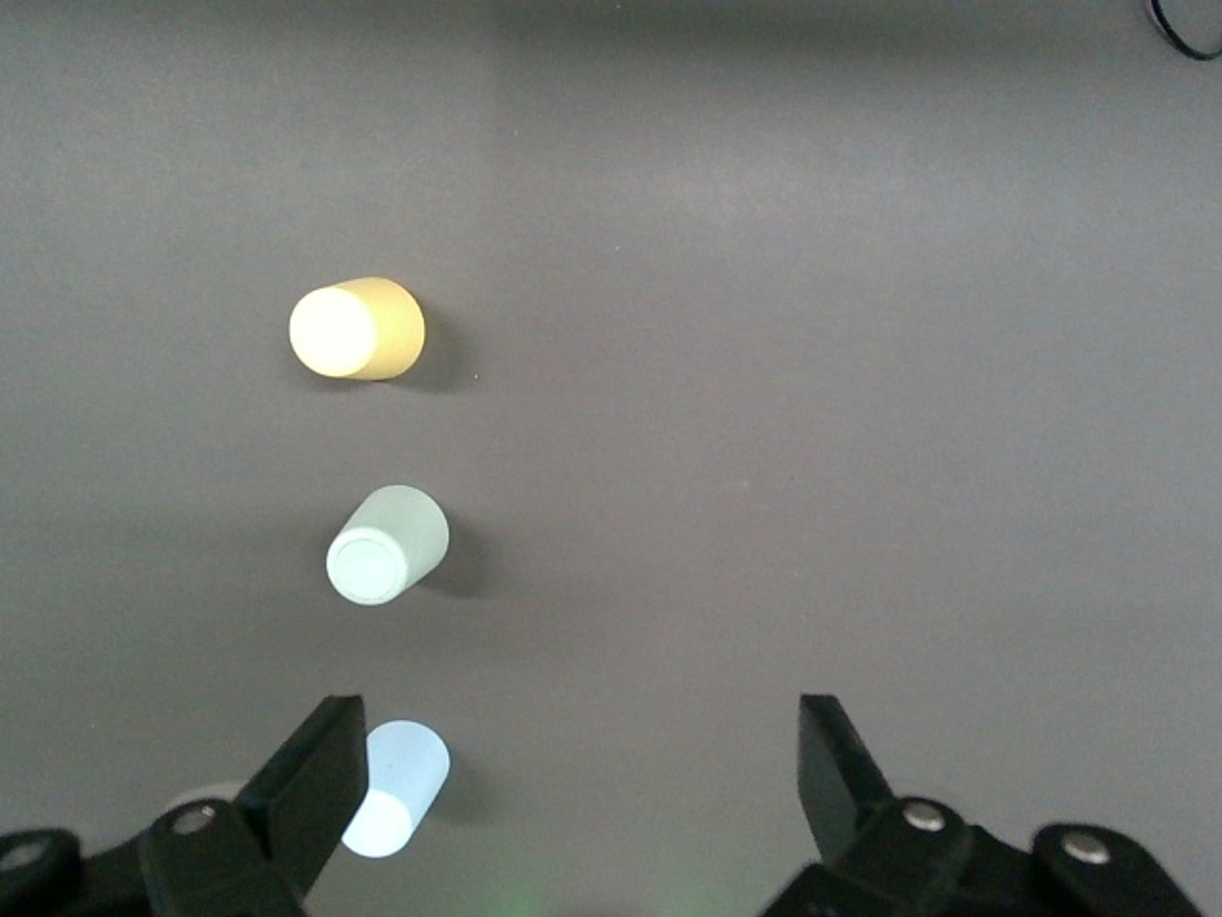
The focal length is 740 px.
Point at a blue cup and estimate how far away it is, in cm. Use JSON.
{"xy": [398, 788], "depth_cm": 55.1}
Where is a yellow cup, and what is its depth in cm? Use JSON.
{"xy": [358, 331], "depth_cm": 47.1}
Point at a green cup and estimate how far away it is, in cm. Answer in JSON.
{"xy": [386, 545], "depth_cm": 49.5}
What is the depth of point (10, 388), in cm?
56.1
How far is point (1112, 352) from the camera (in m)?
0.560
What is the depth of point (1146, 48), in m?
0.515
